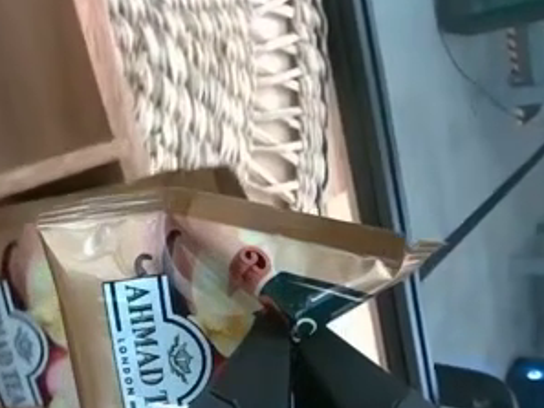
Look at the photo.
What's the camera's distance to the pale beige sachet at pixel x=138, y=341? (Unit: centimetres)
11.2 centimetres
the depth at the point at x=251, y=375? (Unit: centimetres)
7.9 centimetres
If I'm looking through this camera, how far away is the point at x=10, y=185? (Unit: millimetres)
117 millimetres
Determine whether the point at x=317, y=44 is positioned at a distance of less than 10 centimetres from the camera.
no
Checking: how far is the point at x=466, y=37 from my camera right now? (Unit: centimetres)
265.5 centimetres
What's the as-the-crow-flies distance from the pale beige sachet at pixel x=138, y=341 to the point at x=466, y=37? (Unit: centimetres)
278.2 centimetres
